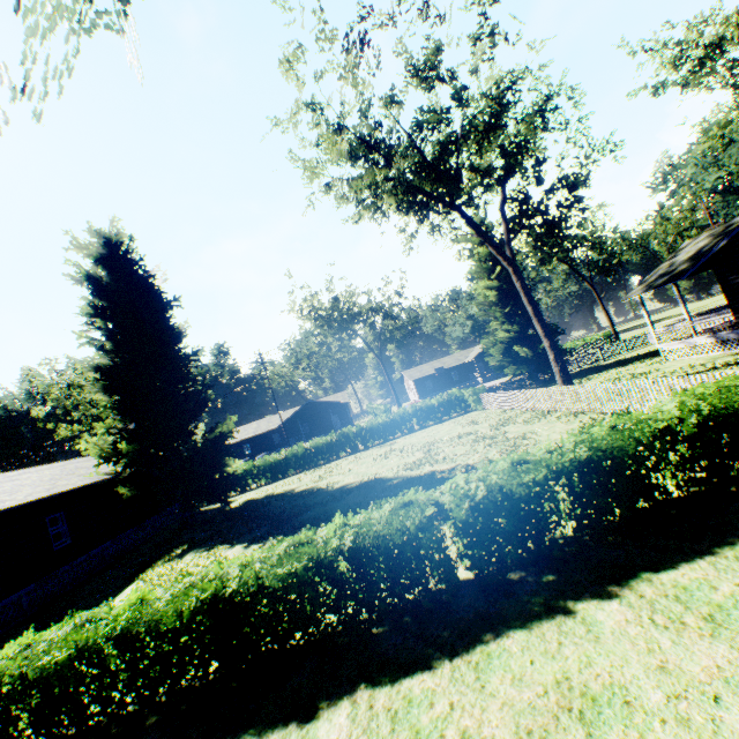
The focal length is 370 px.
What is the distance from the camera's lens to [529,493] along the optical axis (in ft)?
21.5

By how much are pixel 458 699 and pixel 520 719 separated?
78cm

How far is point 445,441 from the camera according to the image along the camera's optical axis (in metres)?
21.9

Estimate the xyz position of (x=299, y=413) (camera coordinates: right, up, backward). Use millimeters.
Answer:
(-10629, -6764, -56219)

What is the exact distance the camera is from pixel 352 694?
205 inches

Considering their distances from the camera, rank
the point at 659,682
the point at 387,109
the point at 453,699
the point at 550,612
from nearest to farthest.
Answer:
the point at 659,682 → the point at 453,699 → the point at 550,612 → the point at 387,109

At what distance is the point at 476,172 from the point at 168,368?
23295 mm

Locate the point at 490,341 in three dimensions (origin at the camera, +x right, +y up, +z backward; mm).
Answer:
(11348, 2661, -34750)

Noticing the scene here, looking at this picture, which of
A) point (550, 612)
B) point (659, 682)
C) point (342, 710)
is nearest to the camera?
point (659, 682)

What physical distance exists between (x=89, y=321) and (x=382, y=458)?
20.6m

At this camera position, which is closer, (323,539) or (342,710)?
(342,710)

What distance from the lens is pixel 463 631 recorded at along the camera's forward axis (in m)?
5.70

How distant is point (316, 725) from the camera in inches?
193

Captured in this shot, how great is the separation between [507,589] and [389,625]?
214cm

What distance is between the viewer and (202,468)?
72.7 feet

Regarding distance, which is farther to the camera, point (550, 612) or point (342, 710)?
point (550, 612)

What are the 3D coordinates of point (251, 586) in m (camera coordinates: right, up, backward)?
(-2.01, -3.68, -6.27)

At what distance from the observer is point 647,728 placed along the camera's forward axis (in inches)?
139

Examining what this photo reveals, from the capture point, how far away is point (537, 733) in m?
3.84

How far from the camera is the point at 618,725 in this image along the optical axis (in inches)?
144

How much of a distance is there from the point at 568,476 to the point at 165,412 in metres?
22.0

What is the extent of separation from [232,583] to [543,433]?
13.7 meters

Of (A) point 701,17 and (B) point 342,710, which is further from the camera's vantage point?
(A) point 701,17
